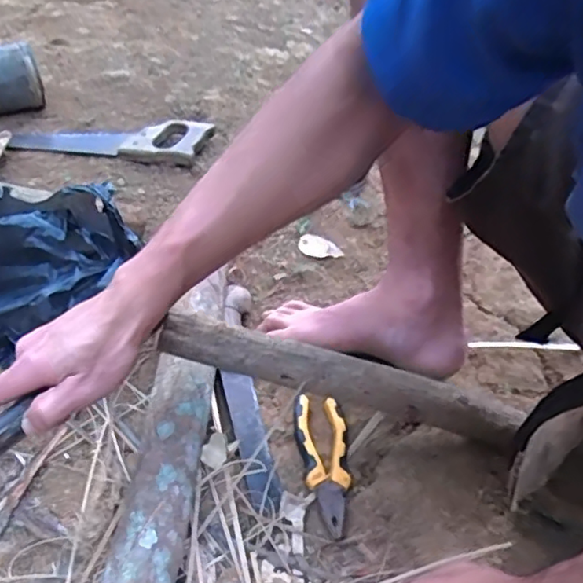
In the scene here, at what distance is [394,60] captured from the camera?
0.369 meters

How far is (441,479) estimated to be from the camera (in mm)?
611

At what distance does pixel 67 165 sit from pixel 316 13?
28.57 inches

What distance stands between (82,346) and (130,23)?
3.234 feet

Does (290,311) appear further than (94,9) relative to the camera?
No

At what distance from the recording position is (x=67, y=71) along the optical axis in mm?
1033

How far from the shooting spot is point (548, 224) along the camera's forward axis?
1.692 feet

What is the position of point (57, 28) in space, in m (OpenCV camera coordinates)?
(-0.455, -0.502, 1.129)

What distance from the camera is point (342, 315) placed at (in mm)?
649

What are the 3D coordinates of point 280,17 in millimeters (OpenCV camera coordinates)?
(-38, -541, 1288)

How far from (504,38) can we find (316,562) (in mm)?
414

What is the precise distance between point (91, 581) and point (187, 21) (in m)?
1.080

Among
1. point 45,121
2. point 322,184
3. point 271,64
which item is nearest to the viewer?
point 322,184

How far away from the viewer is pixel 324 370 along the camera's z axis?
0.545 metres

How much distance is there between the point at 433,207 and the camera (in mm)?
587

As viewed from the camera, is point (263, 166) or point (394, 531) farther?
point (394, 531)

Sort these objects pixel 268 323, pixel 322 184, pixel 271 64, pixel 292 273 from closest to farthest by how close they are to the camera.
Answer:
1. pixel 322 184
2. pixel 268 323
3. pixel 292 273
4. pixel 271 64

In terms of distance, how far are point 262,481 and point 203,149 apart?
558 mm

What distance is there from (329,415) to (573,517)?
0.227 m

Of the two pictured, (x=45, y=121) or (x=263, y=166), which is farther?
(x=45, y=121)

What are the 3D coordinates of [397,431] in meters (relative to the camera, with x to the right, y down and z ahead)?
(0.107, 0.152, 0.636)

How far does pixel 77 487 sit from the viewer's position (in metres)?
0.515

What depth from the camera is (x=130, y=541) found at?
0.426 m
